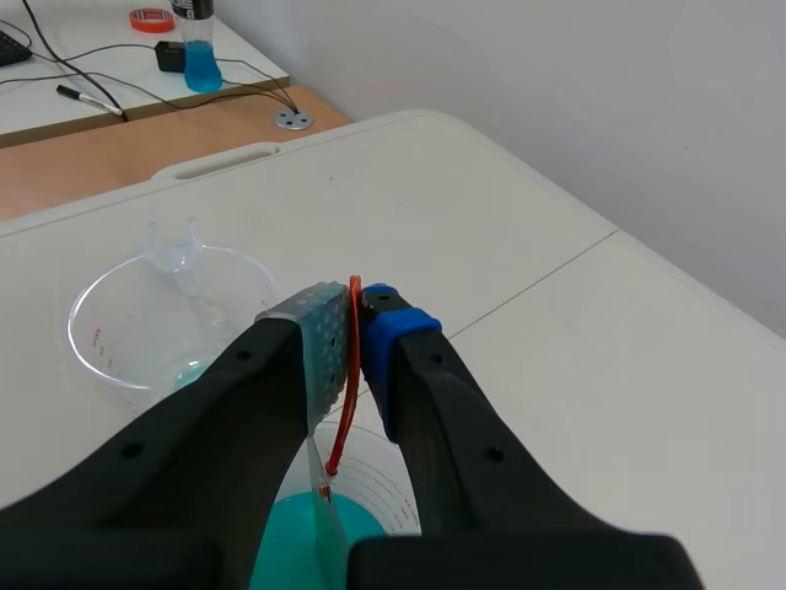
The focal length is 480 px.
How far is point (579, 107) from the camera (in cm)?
58.4
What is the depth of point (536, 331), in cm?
37.0
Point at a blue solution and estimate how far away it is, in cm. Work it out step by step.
Pixel: (203, 74)
Edges: (203, 41), (203, 91)
Size in pixels = 91 − 41 = 50 px
True size ≈ 8.8 cm
Depth = focal length × true size ÷ size in pixels = 480 × 8.8 ÷ 50 = 84.5 cm
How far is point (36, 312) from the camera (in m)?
0.32
